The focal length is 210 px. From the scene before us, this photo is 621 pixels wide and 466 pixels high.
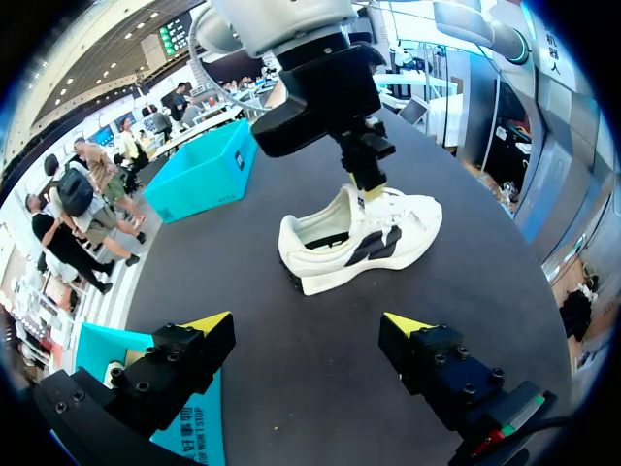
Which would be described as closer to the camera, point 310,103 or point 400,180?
point 310,103

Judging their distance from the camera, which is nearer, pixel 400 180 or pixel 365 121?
pixel 365 121

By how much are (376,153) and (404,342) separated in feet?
0.419

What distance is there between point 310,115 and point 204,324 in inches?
6.07

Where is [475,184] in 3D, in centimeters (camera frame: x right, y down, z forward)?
(43.8, -13.9, 39.1)

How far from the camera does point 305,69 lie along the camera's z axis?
10.8cm

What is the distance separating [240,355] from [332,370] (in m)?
0.142

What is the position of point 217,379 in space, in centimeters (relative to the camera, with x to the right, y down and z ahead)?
(-13.8, 21.4, 23.5)

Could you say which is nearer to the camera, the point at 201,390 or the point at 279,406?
the point at 201,390

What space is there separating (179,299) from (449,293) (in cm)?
50.6

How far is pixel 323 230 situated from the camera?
1.047 feet

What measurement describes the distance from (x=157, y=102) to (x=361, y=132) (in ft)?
24.614

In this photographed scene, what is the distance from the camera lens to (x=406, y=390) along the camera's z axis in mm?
189

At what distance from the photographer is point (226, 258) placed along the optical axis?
40.3 centimetres

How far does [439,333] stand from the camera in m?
0.066

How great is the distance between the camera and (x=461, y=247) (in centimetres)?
30.1

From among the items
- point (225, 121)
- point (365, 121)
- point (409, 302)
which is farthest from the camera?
point (225, 121)

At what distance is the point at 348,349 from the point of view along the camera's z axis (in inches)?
9.77

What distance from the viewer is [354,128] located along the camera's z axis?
0.153 m

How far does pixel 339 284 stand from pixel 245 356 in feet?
0.610

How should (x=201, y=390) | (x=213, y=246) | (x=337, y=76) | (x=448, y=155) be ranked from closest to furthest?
(x=201, y=390) → (x=337, y=76) → (x=213, y=246) → (x=448, y=155)

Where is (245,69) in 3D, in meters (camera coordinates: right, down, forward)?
(-1.763, -4.685, 4.072)

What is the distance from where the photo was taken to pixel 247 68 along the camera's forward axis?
4072mm
